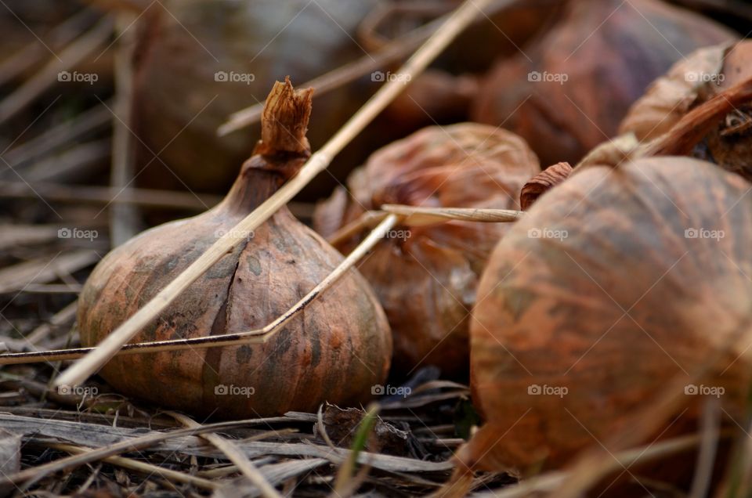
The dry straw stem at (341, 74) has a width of 0.5 centimetres.
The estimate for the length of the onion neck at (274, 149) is 3.0 centimetres.
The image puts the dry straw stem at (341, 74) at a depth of 31.5 centimetres.
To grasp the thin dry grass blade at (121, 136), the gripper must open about 0.6 centimetres.
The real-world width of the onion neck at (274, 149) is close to 1.1 centimetres.
